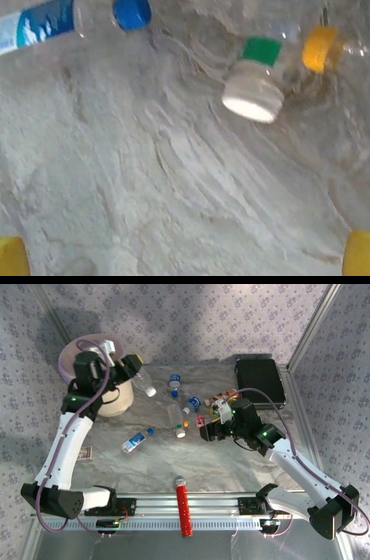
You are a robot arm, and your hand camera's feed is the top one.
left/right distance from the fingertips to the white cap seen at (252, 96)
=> Right: 4.7 centimeters.
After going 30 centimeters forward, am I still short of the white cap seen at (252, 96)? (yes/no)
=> No.
